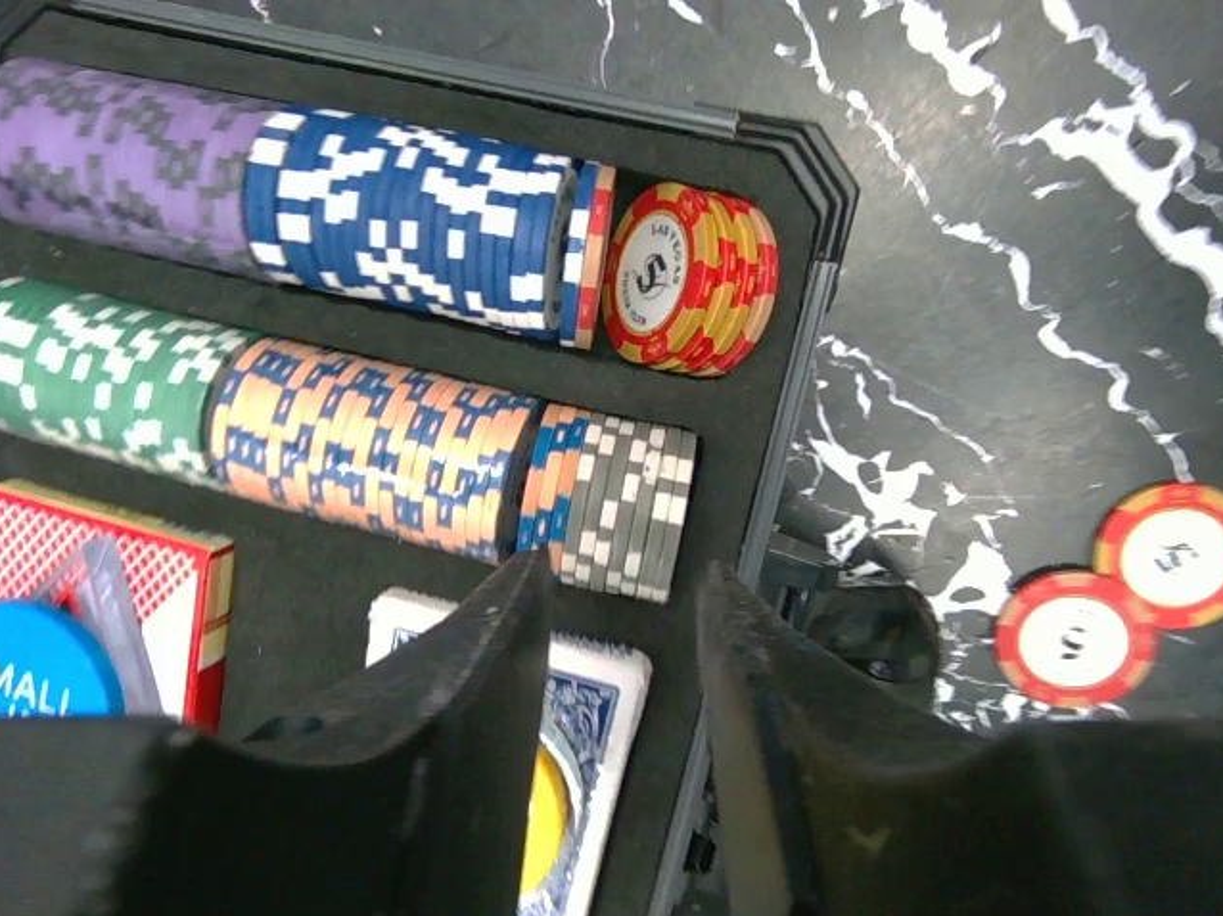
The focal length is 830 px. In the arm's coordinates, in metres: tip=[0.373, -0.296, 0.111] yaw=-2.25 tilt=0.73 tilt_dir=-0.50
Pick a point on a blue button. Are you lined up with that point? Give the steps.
Blue button: at (18, 662)
Going straight down, the gripper lands at: (638, 536)
Offset right in the picture ≈ -0.147 m
Offset up in the picture ≈ -0.035 m
Picture right, in the arm's axes = (cos(yaw), sin(yaw)) = (cos(-2.25), sin(-2.25)) = (-0.628, -0.778)
Picture up, in the arm's axes = (-sin(yaw), cos(yaw)) = (0.778, -0.628)
Move = offset right × picture right + offset up × picture up = -0.147 × (-0.628, -0.778) + (-0.035) × (0.778, -0.628) = (0.065, 0.136) m
Target = tip + move = (0.373, -0.296) + (0.065, 0.136) = (0.438, -0.160) m
Length of the move = √(0.065² + 0.136²) = 0.151 m
Lined up (within 0.02 m)? 0.151 ≥ 0.02, so no
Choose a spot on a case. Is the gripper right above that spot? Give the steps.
Case: at (317, 566)
Going straight down, the gripper lands at: (638, 536)
Offset right in the picture ≈ -0.081 m
Offset up in the picture ≈ -0.014 m
Picture right, in the arm's axes = (cos(yaw), sin(yaw)) = (cos(-2.25), sin(-2.25)) = (-0.628, -0.778)
Picture up, in the arm's axes = (-sin(yaw), cos(yaw)) = (0.778, -0.628)
Move = offset right × picture right + offset up × picture up = -0.081 × (-0.628, -0.778) + (-0.014) × (0.778, -0.628) = (0.040, 0.072) m
Target = tip + move = (0.373, -0.296) + (0.040, 0.072) = (0.413, -0.224) m
Length of the move = √(0.040² + 0.072²) = 0.082 m
Lined up (within 0.02 m)? 0.082 ≥ 0.02, so no
